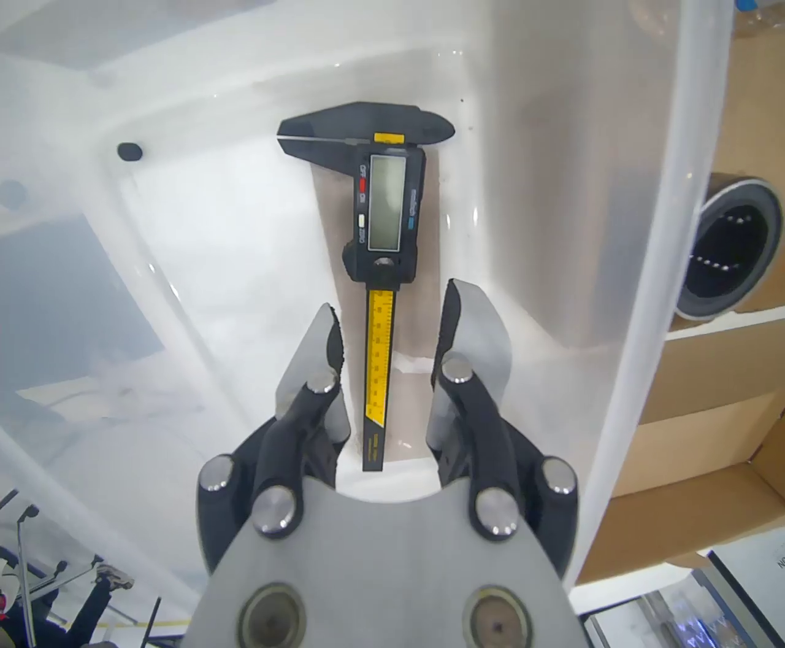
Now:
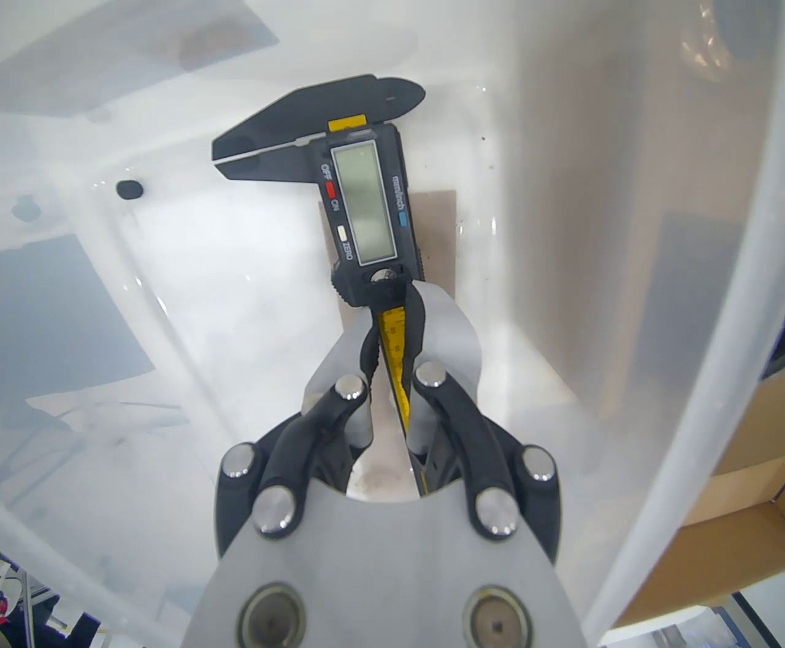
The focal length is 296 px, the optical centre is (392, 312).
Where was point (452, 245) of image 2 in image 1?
[436, 204]
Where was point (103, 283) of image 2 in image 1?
[102, 246]
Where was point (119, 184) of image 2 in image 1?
[119, 146]
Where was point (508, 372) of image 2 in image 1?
hidden
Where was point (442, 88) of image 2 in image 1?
[426, 52]
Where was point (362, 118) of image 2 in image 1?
moved
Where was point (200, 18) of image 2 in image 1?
out of view
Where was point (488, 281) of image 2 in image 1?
[470, 239]
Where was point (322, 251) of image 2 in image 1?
[314, 211]
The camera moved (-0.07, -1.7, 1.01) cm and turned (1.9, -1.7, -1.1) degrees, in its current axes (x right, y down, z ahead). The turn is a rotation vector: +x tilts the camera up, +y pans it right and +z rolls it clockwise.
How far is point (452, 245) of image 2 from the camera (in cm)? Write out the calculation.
In image 1: (436, 204)
Lens distortion: small
With the camera's turn undone = (436, 204) rotated by (-1.9, 1.7, 1.1) degrees = (446, 215)
Parallax in y = 215 - 245 = -30 px
Pixels from centre = 215 - 312 = -97 px
Depth = (focal length · move down - pixels from centre · move ahead) / parallax = (296 · (-1.7) - (-97) · 1.01) / (-30) = (-503.2 - (-97.97)) / (-30) = -405.23 / (-30) = 13.5 cm
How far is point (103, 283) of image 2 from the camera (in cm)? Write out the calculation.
In image 1: (102, 246)
Lens distortion: too large to triangulate
Depth ≈ 13.5 cm
